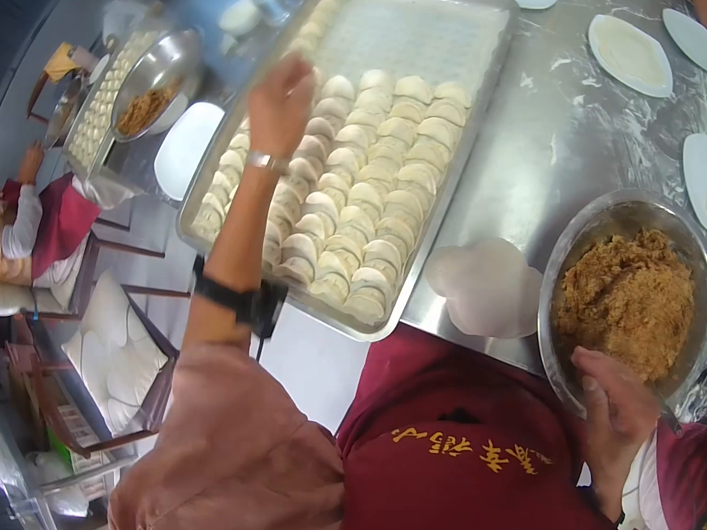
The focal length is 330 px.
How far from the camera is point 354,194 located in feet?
1.446

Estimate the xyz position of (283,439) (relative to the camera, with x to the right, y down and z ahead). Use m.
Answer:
(-0.053, 0.125, 0.210)

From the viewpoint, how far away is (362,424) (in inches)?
15.28

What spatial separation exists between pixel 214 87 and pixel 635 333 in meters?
0.783

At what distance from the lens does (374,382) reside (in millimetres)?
489

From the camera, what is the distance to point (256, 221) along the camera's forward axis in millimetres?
309

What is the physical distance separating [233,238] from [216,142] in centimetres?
28.7

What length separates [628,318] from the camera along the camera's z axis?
25.9 cm

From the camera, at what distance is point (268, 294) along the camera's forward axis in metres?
0.351

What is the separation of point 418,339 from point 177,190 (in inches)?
19.97

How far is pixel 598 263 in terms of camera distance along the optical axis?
12.50 inches

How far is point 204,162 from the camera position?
0.488 metres

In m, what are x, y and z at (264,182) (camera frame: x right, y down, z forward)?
(-0.084, -0.077, 0.297)

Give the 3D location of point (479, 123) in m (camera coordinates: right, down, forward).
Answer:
(0.161, -0.184, 0.378)

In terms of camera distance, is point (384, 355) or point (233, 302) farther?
point (384, 355)

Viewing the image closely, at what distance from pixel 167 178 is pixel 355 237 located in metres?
0.412

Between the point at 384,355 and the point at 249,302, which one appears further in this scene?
the point at 384,355

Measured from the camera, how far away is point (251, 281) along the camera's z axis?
31.5 centimetres

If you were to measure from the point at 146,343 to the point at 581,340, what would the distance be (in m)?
0.919

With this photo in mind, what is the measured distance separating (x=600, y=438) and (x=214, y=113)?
742 mm
